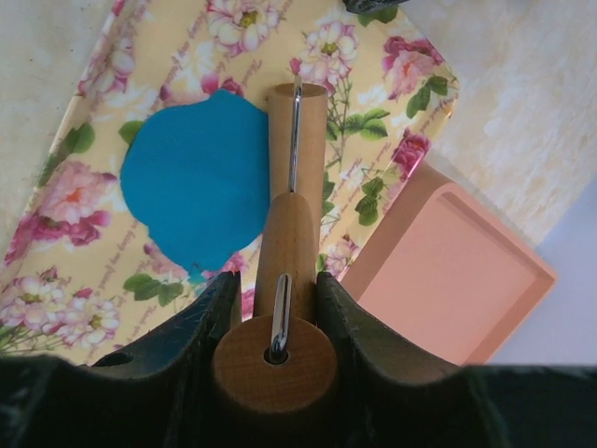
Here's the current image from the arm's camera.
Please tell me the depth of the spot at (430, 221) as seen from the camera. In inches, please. 13.6
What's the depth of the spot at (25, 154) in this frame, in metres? 0.174
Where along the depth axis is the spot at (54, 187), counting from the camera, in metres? 0.183
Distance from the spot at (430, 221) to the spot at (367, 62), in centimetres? 15.8
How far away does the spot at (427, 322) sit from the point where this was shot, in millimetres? 442
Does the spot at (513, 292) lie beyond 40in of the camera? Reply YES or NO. NO
